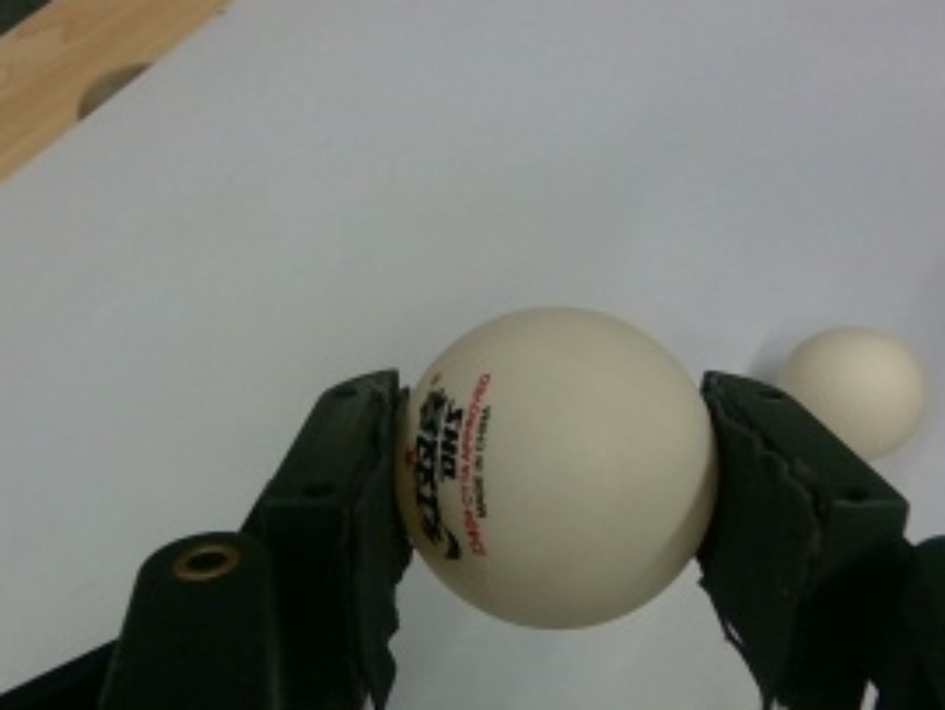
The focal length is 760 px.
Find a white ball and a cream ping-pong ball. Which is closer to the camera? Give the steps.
White ball: at (852, 372), depth ≈ 20.5 cm
Cream ping-pong ball: at (554, 438), depth ≈ 7.1 cm
Depths: 7.1 < 20.5
Answer: cream ping-pong ball
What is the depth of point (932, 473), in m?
0.231
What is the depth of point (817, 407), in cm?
21.0
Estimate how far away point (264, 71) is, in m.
0.314
